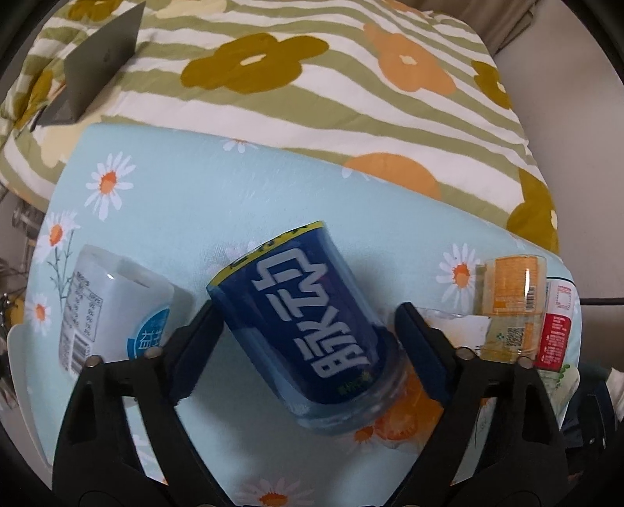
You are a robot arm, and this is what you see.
measured distance point (397, 92) to the light blue daisy tablecloth located at (234, 187) - 18.7 inches
the blue cup located at (308, 324) z distance from camera - 3.3 inches
camera depth of point (457, 88) - 18.9 inches
viewer distance to point (343, 179) - 6.5 inches
point (165, 223) distance to camera - 5.5 inches
camera range to the light blue daisy tablecloth located at (234, 187) - 6.0 inches
point (274, 197) camera distance - 6.1 inches
estimated 3D distance, the blue cup located at (308, 324) to point (343, 179) - 4.5 inches
